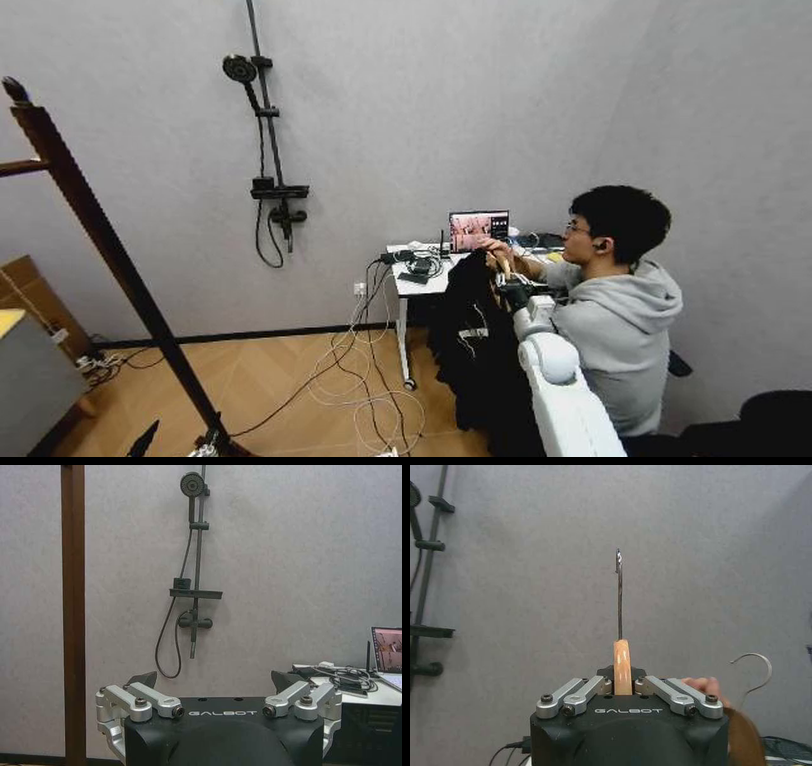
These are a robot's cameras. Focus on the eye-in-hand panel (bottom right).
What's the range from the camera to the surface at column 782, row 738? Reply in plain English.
Seen from the camera, the surface at column 782, row 738 lies at a depth of 115.6 cm.

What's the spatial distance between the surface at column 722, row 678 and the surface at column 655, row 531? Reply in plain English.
Going straight from the surface at column 722, row 678 to the surface at column 655, row 531 covers 76.3 cm.

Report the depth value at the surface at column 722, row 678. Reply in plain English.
The surface at column 722, row 678 sits 114.0 cm from the camera.

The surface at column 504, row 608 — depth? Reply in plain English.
The surface at column 504, row 608 is at a depth of 109.2 cm.

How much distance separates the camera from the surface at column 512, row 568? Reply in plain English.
In camera coordinates, the surface at column 512, row 568 has a depth of 110.7 cm.

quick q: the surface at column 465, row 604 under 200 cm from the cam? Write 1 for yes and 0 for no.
1

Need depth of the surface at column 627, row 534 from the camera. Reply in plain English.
The depth of the surface at column 627, row 534 is 115.7 cm.

